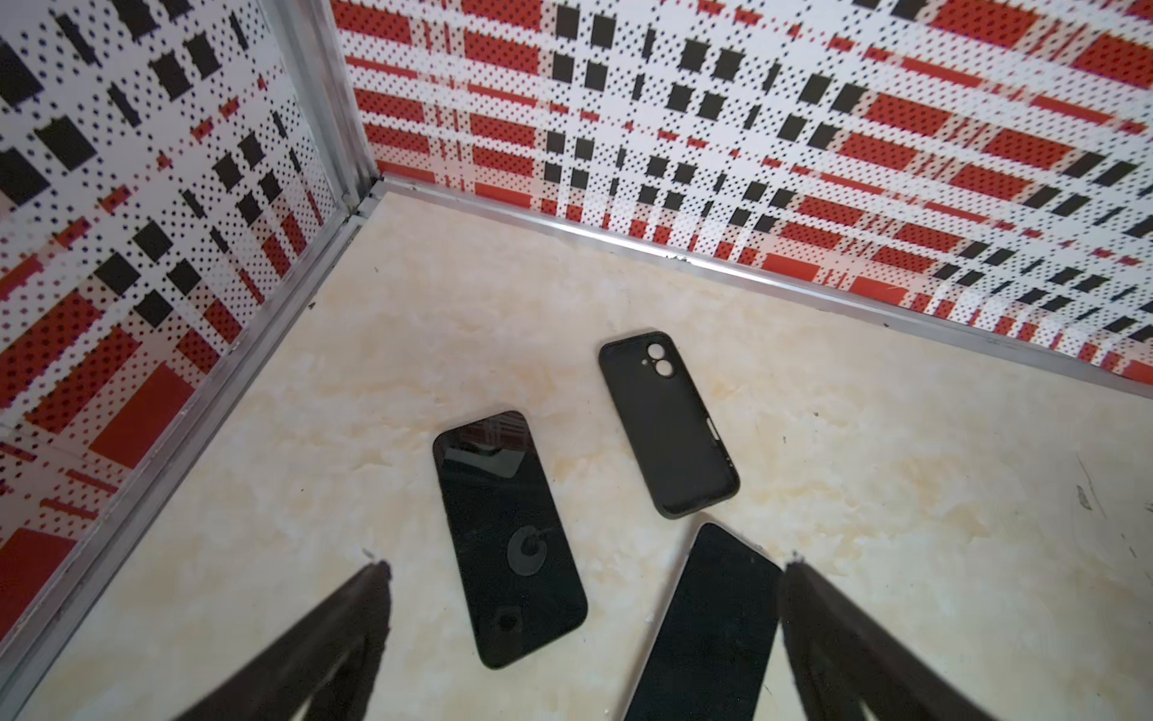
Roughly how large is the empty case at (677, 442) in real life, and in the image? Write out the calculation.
True size: about 15.4 cm
Opposite edges: (633, 335), (704, 508)
Size in the image = sqrt((704 - 633)^2 + (508 - 335)^2) = 187 px
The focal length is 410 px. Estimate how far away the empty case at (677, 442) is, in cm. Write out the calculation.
Depth = focal length * true size / size in the image = 410 * 15.4 / 187 = 33.8 cm
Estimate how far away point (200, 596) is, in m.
0.24
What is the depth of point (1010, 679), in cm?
29.0
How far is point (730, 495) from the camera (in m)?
0.32
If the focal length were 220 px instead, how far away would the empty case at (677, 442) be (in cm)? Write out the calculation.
Depth = focal length * true size / size in the image = 220 * 15.4 / 187 = 18.1 cm
